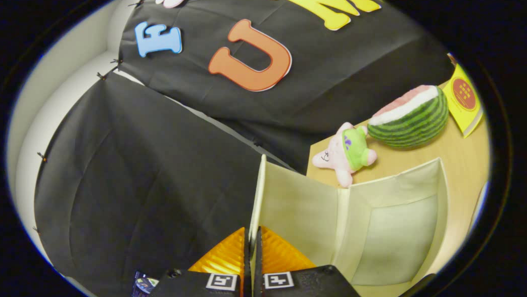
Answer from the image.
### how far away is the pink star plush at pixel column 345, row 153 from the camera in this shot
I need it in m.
0.438 m

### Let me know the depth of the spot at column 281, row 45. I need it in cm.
43.7 cm

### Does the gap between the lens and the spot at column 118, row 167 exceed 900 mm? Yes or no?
no

